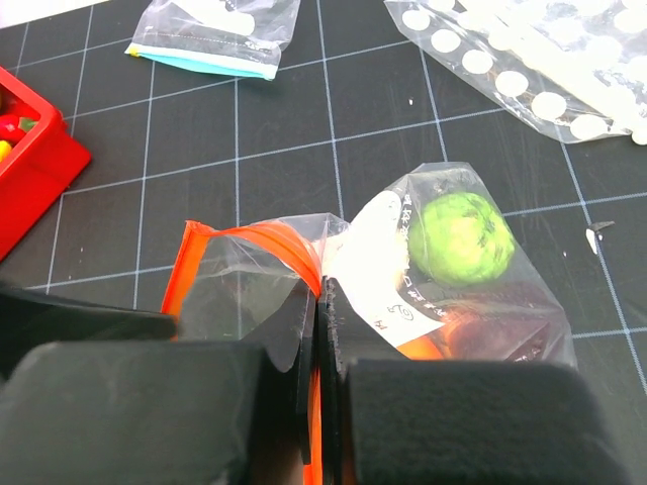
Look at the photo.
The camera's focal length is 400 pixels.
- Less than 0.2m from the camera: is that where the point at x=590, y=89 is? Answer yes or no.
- No
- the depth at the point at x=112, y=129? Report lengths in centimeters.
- It's 46.6cm away.
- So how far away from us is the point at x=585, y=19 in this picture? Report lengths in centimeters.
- Its depth is about 37.9cm.
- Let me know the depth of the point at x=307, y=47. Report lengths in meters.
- Close to 0.450m.
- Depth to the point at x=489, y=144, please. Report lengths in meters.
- I'd estimate 0.370m.
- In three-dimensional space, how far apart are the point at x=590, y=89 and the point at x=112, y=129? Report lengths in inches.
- It's about 19.9in.
